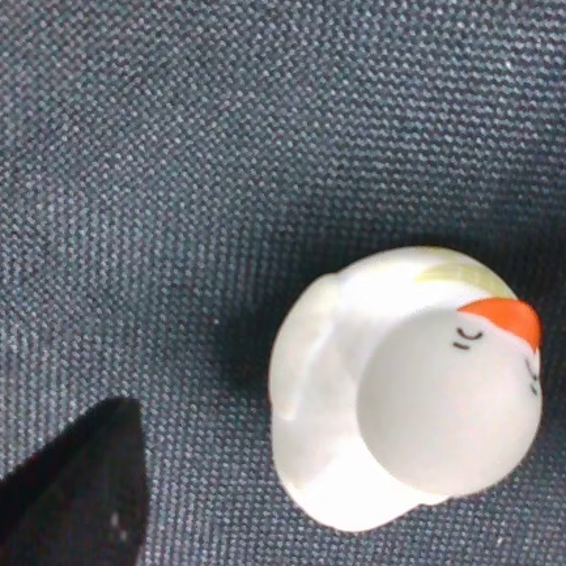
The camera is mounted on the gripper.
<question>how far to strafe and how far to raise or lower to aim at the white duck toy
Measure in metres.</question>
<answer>0.004 to the right; 0.014 up</answer>
